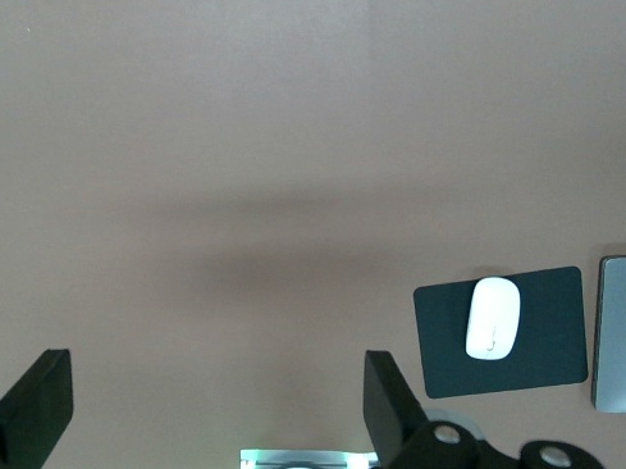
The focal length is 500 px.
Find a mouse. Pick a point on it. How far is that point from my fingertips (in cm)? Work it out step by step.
Where the fingertips would meet: pixel (218, 362), depth ≈ 16.4 cm
Mouse: pixel (493, 317), depth ≈ 62.3 cm
Ahead = object depth − fingertip depth = 62.3 − 16.4 = 45.9 cm
Right of the fingertips ≈ 31.8 cm
Down from the fingertips ≈ 11.8 cm
Straight-line distance = √(ahead² + right² + down²) = √(45.9² + 31.8² + 11.8²) = 57.1 cm
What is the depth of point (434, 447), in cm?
9.9
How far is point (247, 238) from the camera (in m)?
0.644
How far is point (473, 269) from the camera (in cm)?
62.7
